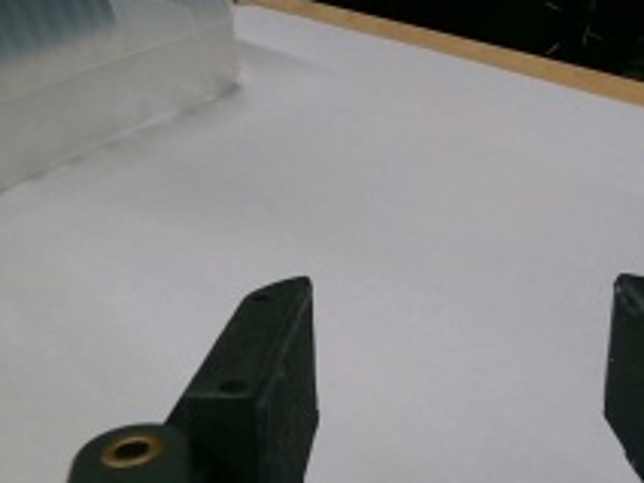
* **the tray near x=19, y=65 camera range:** 51.9 cm
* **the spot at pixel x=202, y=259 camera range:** 33.5 cm
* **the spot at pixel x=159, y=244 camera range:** 34.9 cm
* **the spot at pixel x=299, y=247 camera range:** 33.1 cm
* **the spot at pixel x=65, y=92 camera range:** 41.8 cm
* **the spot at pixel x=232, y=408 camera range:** 7.2 cm
